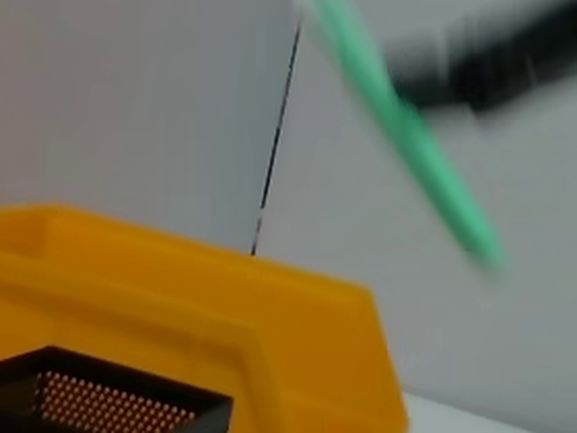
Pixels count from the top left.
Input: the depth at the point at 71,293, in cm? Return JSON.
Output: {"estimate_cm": 50.7}
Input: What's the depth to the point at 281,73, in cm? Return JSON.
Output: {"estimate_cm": 92.6}
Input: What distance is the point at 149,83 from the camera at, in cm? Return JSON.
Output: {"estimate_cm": 76.7}
